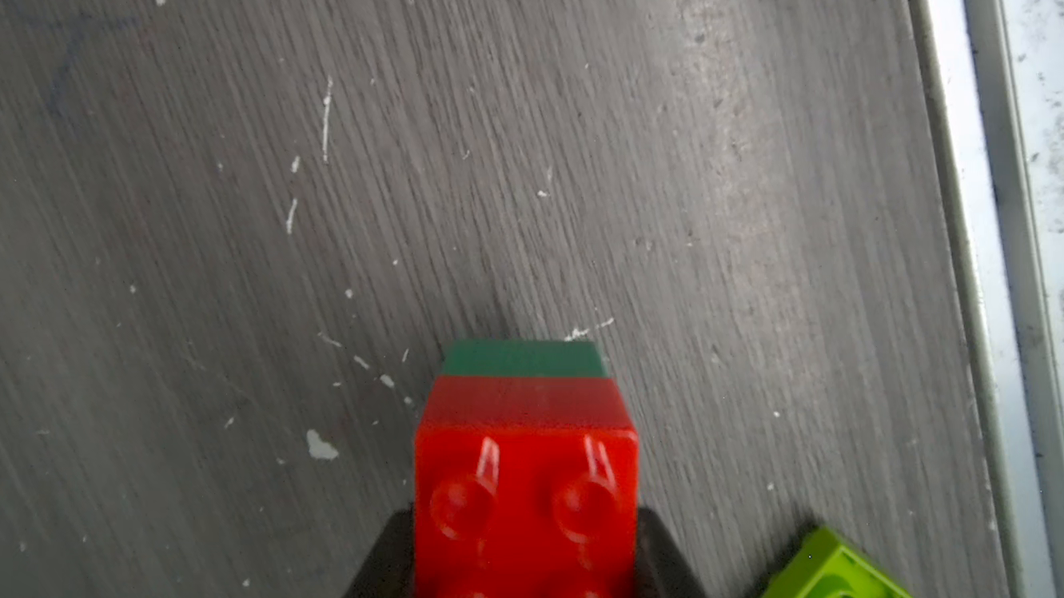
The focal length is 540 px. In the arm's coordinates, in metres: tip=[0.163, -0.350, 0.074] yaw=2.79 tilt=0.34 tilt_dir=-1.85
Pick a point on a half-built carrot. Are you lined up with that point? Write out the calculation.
Half-built carrot: at (525, 442)
Where the gripper would land: (513, 543)
Gap right in the image ≈ 0.002 m
Gap up in the image ≈ 0.029 m
Image right, in the arm's axes = (cos(yaw), sin(yaw)) = (cos(2.79), sin(2.79)) = (-0.939, 0.344)
Image up, in the arm's axes = (-sin(yaw), cos(yaw)) = (-0.344, -0.939)
Move = gap right × image right + gap up × image up = 0.002 × (-0.939, 0.344) + 0.029 × (-0.344, -0.939) = (-0.012, -0.027) m
New position = tip + move = (0.163, -0.350) + (-0.012, -0.027) = (0.151, -0.377) m
Distance to move = √((-0.012)² + (-0.027)²) = 0.030 m
Lined up (within 0.02 m)? 0.030 ≥ 0.02, so no
